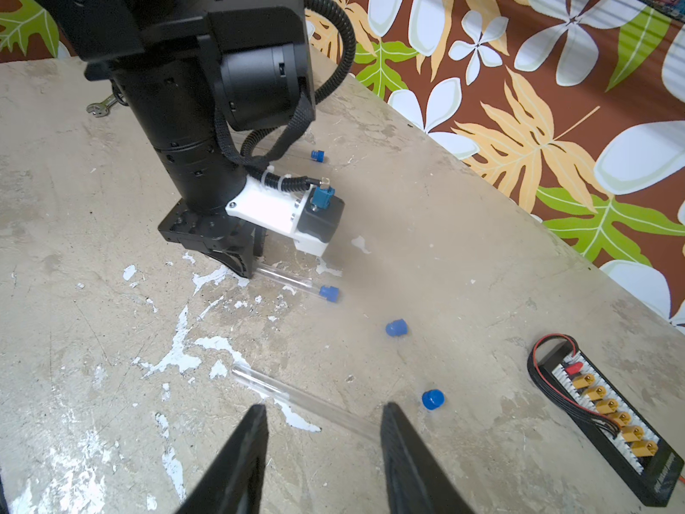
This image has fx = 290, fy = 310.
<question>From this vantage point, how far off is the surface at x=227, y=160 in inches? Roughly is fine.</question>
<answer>9 inches</answer>
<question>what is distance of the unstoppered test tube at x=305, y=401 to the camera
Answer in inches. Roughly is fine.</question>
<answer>11 inches</answer>
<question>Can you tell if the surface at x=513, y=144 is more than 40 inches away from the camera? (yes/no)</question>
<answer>no</answer>
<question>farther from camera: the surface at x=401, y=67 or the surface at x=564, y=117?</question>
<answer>the surface at x=401, y=67</answer>
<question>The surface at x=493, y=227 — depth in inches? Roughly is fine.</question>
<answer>19 inches</answer>
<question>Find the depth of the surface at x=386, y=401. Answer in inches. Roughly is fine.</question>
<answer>11 inches</answer>
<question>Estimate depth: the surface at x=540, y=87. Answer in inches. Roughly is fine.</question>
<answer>19 inches</answer>
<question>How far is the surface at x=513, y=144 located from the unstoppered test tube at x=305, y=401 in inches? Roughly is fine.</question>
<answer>21 inches</answer>
